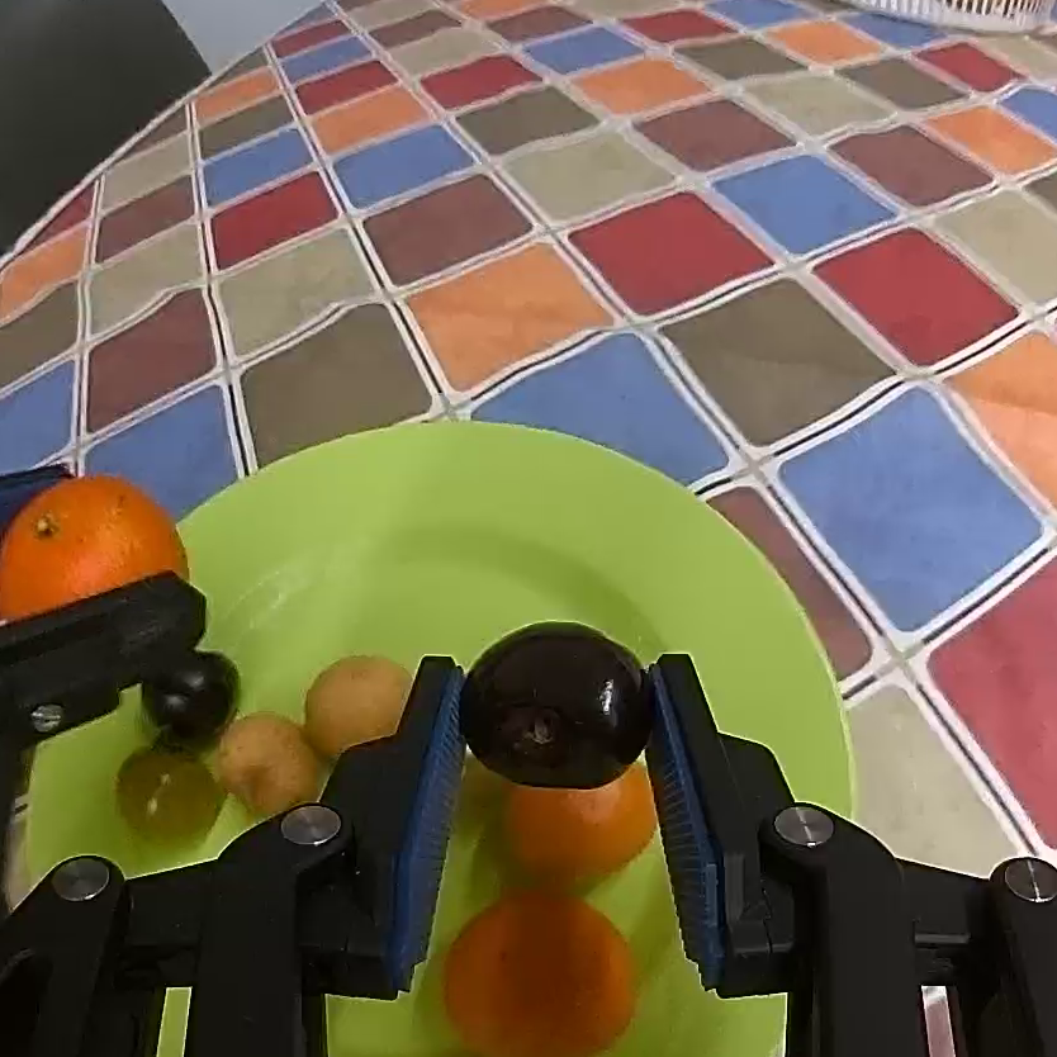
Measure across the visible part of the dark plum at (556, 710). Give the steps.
Physical size ≈ 2.5 cm
Edge pixels: (556, 622), (556, 790)
Size in the image = 790 − 622 = 168 px
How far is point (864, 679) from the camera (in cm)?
19.2
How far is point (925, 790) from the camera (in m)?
0.171
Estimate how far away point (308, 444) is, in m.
0.270
